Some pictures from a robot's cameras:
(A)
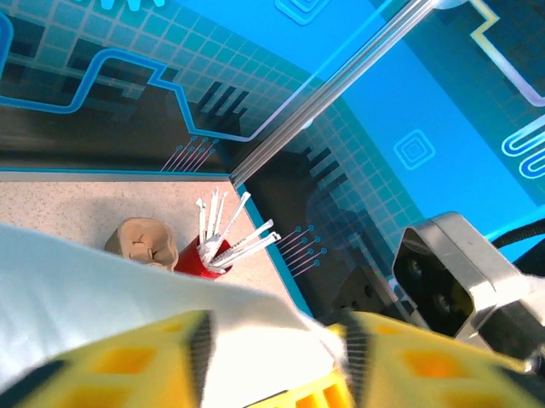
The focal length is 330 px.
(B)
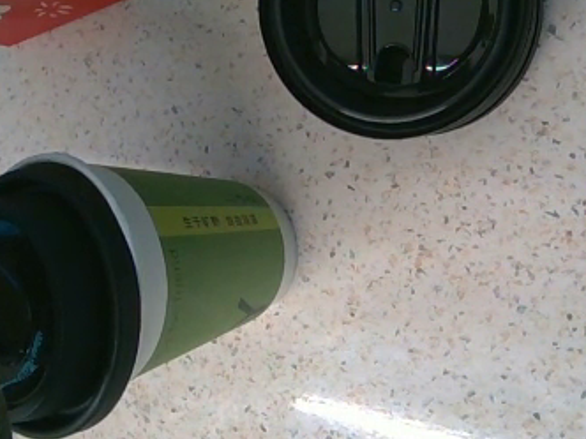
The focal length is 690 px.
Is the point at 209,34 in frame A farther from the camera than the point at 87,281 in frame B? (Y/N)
Y
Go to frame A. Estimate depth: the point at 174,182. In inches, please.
34.0 inches
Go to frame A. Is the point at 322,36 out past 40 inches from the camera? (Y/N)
N
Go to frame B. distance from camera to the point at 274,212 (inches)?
12.0 inches
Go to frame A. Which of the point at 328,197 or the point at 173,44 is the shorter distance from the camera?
The point at 173,44
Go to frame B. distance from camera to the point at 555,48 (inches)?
9.7 inches
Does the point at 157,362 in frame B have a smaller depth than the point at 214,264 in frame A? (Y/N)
Y
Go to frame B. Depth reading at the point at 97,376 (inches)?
8.7 inches
